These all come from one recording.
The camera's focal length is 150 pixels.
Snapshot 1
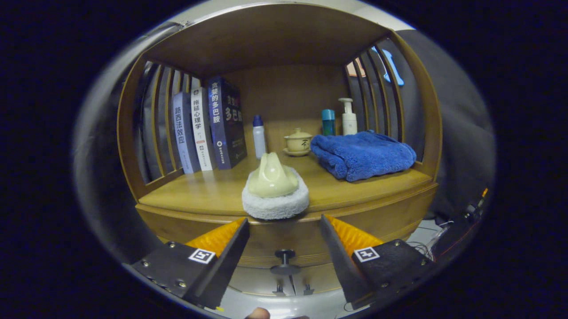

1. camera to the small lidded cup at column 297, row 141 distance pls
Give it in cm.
36.3 cm
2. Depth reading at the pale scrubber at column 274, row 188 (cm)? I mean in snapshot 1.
13.4 cm
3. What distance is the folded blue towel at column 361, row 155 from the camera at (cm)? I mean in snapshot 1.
18.3 cm
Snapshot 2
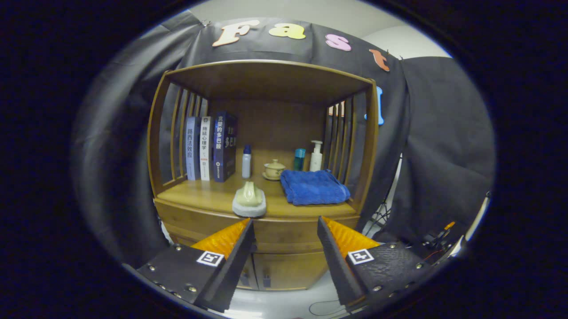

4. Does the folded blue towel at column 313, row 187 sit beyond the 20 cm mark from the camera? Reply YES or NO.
YES
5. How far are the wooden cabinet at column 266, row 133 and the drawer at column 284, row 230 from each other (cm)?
45.3 cm
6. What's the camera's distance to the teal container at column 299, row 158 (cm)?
53.3 cm
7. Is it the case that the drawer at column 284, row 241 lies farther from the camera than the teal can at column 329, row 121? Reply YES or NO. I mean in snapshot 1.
NO
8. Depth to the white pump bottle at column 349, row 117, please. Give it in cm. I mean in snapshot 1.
36.8 cm
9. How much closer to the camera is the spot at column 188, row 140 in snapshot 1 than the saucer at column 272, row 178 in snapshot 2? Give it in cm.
21.8 cm
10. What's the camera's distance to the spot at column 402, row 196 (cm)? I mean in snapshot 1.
14.5 cm
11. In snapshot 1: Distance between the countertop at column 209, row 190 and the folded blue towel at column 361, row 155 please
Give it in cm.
24.0 cm
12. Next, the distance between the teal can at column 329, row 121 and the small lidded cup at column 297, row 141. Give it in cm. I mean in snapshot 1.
11.0 cm
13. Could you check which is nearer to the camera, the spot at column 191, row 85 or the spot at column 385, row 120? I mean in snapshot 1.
the spot at column 385, row 120
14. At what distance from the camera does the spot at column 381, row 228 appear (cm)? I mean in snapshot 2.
96.2 cm
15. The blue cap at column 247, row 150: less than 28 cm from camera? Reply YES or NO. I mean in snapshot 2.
NO
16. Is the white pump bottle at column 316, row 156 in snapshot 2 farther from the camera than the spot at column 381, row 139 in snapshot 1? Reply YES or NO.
YES
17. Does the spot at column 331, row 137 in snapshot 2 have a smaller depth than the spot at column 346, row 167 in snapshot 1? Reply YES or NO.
NO
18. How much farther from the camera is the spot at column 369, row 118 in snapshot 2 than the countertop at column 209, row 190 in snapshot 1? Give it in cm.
7.2 cm
